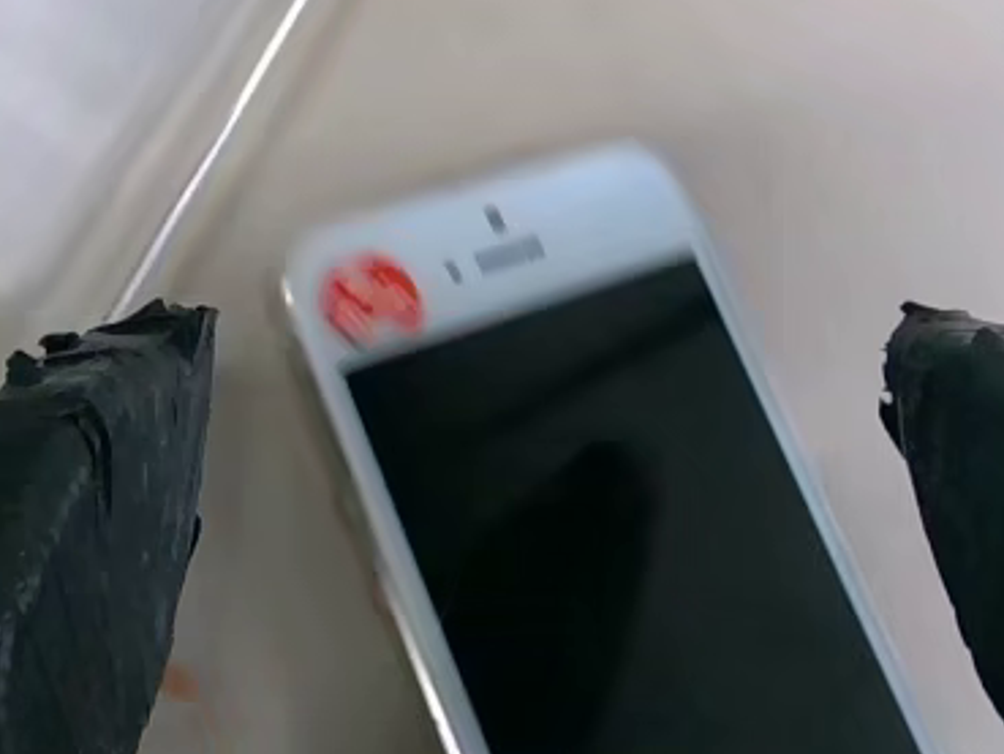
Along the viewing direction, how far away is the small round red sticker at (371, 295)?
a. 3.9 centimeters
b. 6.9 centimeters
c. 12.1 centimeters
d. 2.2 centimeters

c.

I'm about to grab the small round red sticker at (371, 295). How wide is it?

1.1 centimeters

